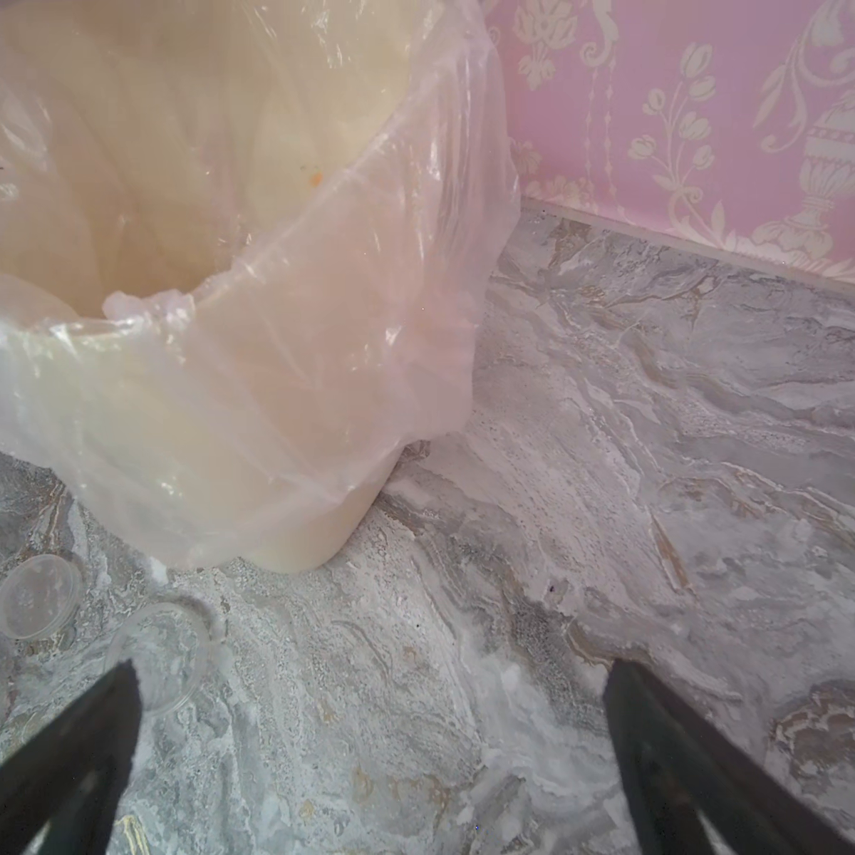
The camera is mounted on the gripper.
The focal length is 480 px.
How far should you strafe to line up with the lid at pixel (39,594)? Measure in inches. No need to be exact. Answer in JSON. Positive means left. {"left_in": 10}
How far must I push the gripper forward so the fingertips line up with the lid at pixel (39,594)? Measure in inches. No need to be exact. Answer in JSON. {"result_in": 8}
